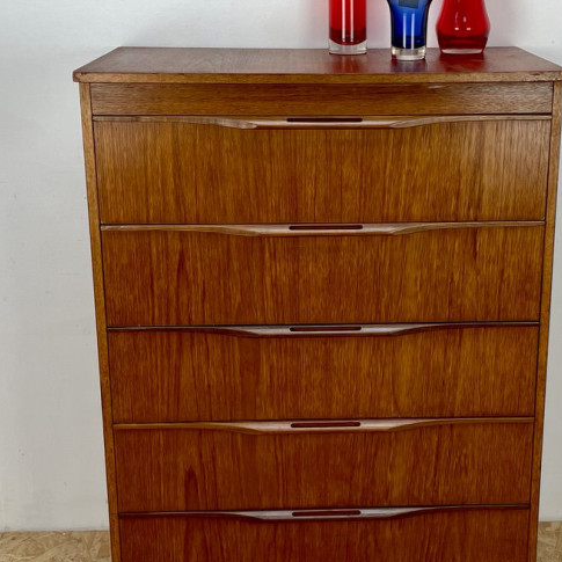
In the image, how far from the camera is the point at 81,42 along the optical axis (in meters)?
2.27

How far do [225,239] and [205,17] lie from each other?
25.5 inches

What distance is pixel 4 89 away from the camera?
90.5 inches

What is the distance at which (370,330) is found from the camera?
1.92 meters

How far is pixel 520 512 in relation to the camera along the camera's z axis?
2.02 m

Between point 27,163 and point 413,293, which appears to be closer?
point 413,293

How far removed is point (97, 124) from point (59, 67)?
54cm

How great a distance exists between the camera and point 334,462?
1997mm

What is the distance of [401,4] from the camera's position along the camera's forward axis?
6.51 ft

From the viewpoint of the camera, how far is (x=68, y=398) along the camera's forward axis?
2.50m

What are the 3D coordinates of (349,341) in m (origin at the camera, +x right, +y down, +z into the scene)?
(0.13, 0.12, 1.93)

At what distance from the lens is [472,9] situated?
79.8 inches

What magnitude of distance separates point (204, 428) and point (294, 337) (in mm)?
261

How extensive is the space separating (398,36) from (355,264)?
491 mm

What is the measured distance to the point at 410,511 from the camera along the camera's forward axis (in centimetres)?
202

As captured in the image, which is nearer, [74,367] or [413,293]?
[413,293]

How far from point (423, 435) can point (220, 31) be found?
1012 millimetres

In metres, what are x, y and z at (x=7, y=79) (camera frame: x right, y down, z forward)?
(-0.62, -0.46, 2.29)

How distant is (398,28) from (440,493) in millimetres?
951

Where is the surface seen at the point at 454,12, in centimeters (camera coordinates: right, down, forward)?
(36, -56, 204)

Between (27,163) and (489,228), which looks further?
(27,163)
